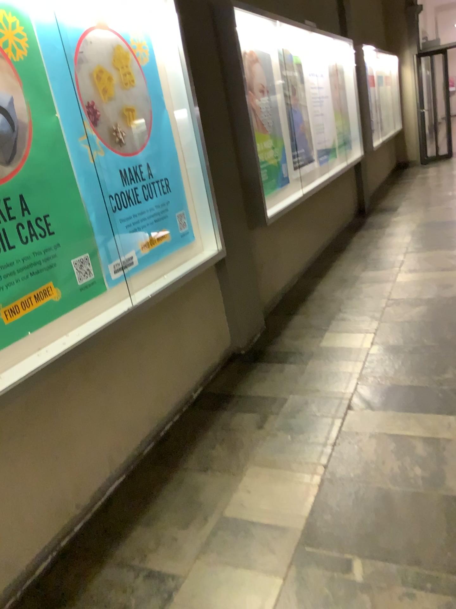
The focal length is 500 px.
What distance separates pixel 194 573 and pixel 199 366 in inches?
54.8

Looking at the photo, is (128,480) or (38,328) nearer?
(38,328)

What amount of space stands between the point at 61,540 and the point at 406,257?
3884 millimetres

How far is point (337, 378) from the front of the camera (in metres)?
2.88

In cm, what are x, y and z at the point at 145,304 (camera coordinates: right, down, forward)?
(-40, 3, 244)

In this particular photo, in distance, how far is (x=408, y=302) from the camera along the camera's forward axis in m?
3.77

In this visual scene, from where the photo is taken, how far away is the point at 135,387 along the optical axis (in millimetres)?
2480

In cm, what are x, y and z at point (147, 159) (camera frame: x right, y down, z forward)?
(-41, -71, 259)

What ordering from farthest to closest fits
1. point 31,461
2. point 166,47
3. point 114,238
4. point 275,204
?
point 275,204
point 166,47
point 114,238
point 31,461

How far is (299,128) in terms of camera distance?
15.5 ft

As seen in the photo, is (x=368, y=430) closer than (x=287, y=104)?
Yes

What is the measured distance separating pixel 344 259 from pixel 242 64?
2.25 meters

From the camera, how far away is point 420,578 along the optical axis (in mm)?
1579

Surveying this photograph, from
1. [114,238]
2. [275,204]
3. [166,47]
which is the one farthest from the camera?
[275,204]

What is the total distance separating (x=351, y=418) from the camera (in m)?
2.47

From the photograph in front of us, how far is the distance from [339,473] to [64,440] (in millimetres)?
1147

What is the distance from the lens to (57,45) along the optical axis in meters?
2.00

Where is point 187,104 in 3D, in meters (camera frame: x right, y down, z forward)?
(-0.22, -1.09, 2.85)

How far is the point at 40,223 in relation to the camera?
75.0 inches

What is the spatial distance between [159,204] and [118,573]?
5.54 feet

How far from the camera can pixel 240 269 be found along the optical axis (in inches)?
133

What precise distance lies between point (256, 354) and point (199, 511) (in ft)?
4.74

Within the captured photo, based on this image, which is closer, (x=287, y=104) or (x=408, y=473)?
(x=408, y=473)
